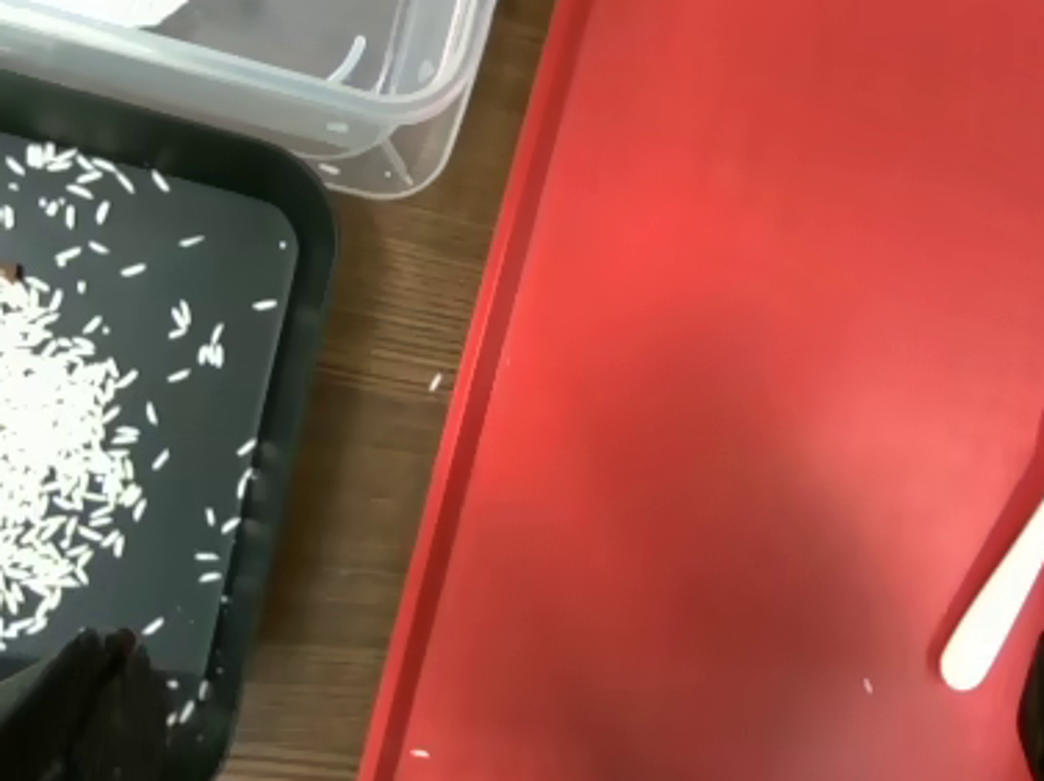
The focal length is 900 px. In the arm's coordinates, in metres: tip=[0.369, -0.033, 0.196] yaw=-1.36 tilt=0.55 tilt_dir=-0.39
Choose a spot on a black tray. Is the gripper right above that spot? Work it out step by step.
Black tray: pixel (239, 178)
Spot straight below the gripper: (384, 455)
Error right in the image ≈ -0.044 m
Error up in the image ≈ 0.085 m
Image right, in the arm's axes = (cos(yaw), sin(yaw)) = (cos(-1.36), sin(-1.36)) = (0.209, -0.978)
Image up, in the arm's axes = (-sin(yaw), cos(yaw)) = (0.978, 0.209)
Move = error right * image right + error up * image up = -0.044 * (0.209, -0.978) + 0.085 * (0.978, 0.209) = (0.074, 0.061) m
New position = tip + move = (0.369, -0.033) + (0.074, 0.061) = (0.443, 0.028) m
Length of the move = sqrt(0.074^2 + 0.061^2) = 0.096 m
Lined up (within 0.02 m)? 0.096 >= 0.02, so no
